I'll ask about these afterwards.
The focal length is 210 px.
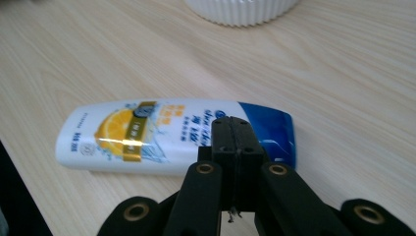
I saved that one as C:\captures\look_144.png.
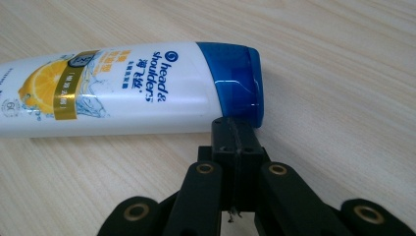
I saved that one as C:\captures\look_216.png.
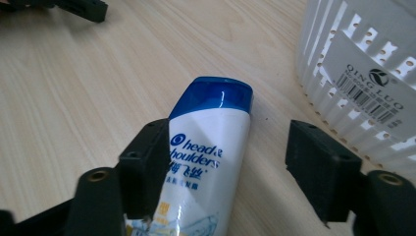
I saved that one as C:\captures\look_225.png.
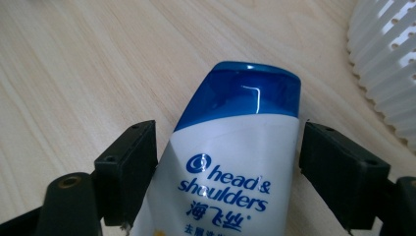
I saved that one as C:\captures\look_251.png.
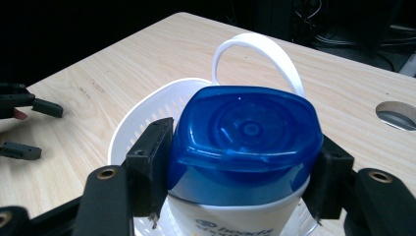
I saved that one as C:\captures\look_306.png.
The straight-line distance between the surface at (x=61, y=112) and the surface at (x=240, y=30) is 15 inches.
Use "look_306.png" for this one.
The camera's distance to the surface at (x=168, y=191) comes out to 3 inches.
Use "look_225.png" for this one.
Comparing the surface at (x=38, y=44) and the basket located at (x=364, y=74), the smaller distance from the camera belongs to the basket located at (x=364, y=74).
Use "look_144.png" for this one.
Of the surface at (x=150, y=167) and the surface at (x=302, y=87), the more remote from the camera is the surface at (x=302, y=87).
